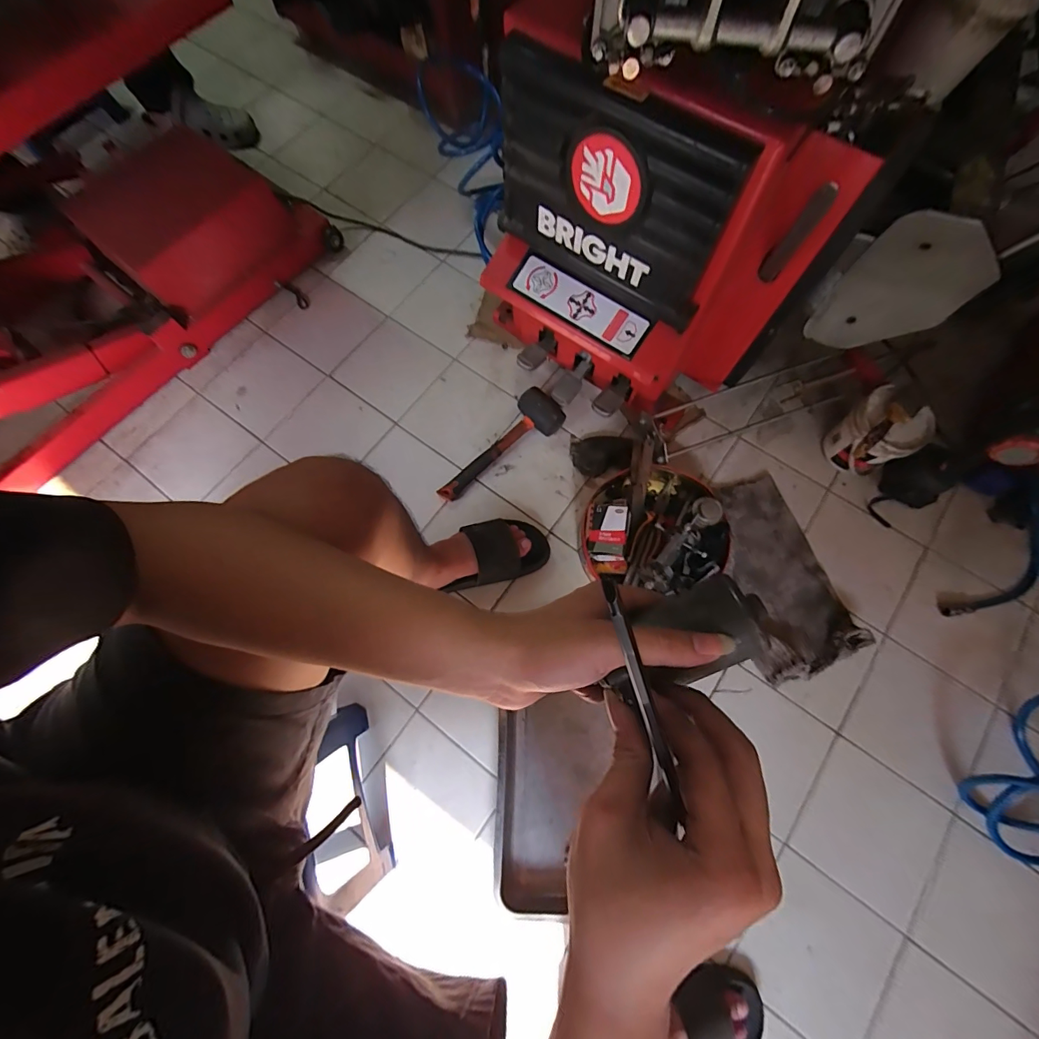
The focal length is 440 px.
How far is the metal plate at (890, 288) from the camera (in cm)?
64.4
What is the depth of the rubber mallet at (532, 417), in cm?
86.7
